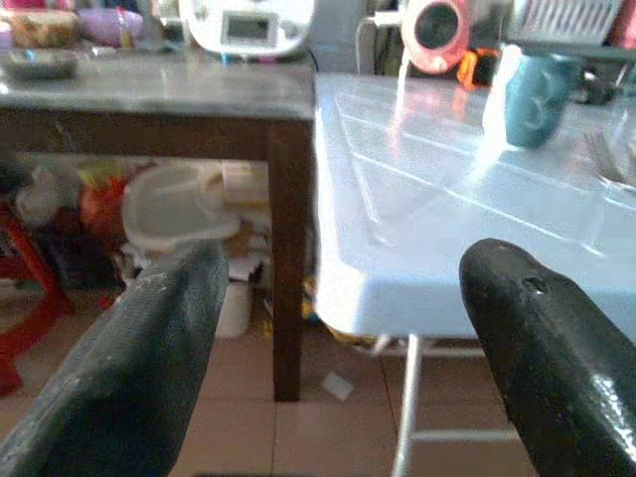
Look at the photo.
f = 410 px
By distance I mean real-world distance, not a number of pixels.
measured distance pixel (80, 188) to pixel (410, 197) ... 118.3 centimetres.
depth of pixel (367, 238) ... 25.0 centimetres.
camera-to-pixel (464, 69) distance ... 80.1 centimetres.
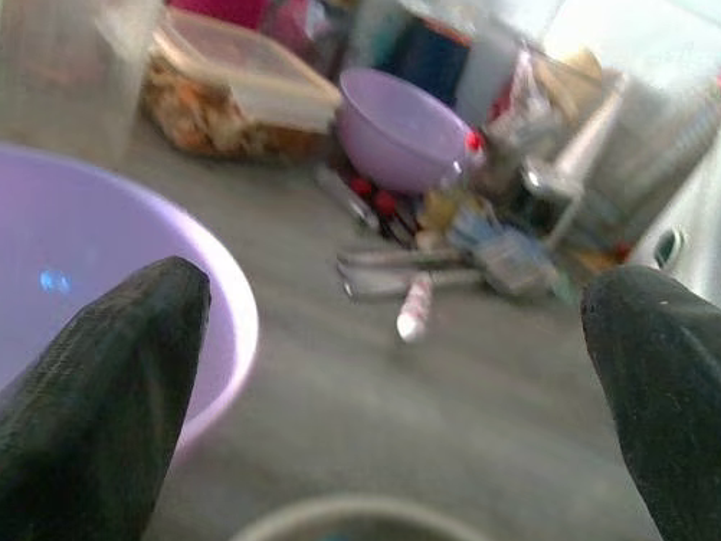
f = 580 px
measured distance pixel (370, 199) to pixel (151, 84) ... 17.4 centimetres.
depth of pixel (147, 99) ... 38.8 centimetres.
camera-to-pixel (370, 199) distance ... 44.5 centimetres.
